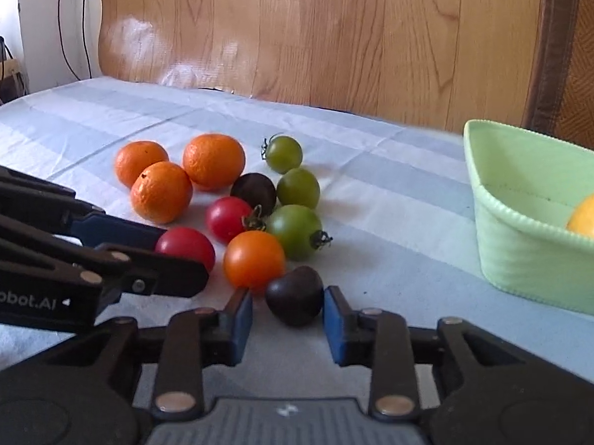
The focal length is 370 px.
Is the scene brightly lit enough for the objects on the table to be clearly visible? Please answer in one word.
Yes
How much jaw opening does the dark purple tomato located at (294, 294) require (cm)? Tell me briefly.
roughly 2.5 centimeters
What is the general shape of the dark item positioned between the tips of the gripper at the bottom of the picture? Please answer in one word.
Round
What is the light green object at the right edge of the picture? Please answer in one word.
Basket
